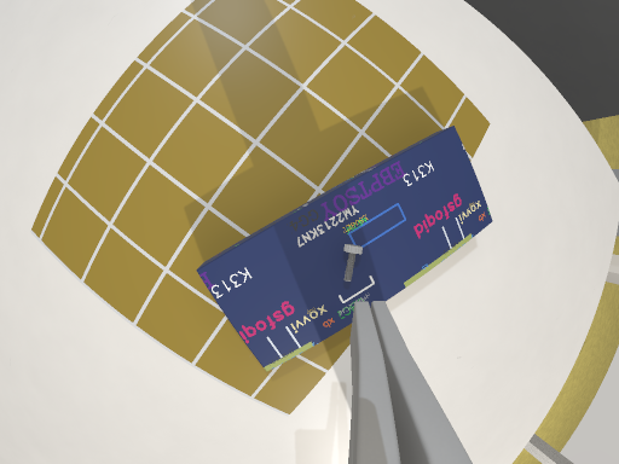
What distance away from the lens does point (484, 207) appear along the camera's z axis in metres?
0.211

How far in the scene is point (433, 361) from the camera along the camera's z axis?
0.248 metres

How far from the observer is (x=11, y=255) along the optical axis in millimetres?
167

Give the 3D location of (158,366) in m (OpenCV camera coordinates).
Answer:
(-0.126, 0.113, 0.202)

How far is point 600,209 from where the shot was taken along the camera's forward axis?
29.7 cm

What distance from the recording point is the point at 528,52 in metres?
0.393

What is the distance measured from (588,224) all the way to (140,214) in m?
0.551

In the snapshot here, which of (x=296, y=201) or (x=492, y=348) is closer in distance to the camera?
(x=296, y=201)

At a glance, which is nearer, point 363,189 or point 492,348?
point 363,189

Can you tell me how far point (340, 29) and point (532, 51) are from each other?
0.503 meters

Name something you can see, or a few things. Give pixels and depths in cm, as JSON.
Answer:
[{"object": "box", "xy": [310, 261], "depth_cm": 18.8}, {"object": "bolt", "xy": [351, 259], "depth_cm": 18.5}]

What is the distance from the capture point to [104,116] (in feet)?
0.584

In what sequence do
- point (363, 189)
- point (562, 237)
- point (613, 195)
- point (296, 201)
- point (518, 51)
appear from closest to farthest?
1. point (363, 189)
2. point (296, 201)
3. point (518, 51)
4. point (562, 237)
5. point (613, 195)

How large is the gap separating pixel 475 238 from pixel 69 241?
36.1 cm

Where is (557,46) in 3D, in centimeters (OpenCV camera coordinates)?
(47.9, -35.8, 32.7)

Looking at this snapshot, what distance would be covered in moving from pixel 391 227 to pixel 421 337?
0.120 metres

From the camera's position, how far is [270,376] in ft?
0.720

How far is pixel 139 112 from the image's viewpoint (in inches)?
7.24
